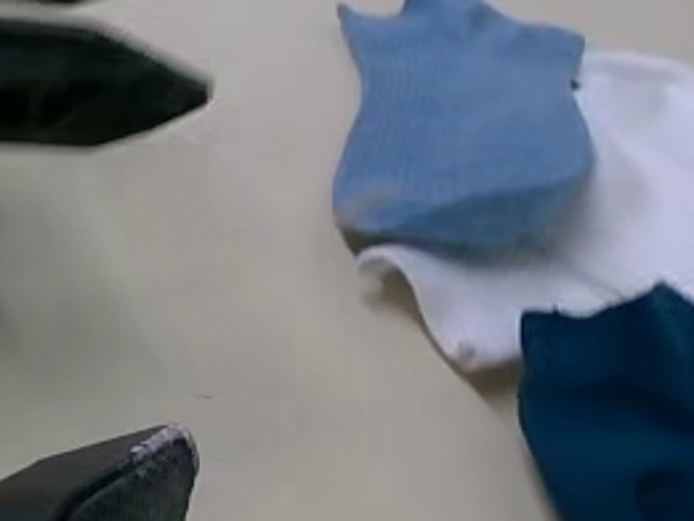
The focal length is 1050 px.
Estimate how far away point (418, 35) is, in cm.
42.1
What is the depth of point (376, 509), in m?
0.224
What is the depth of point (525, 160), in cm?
31.2
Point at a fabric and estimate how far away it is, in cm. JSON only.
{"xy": [469, 155], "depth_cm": 32.8}
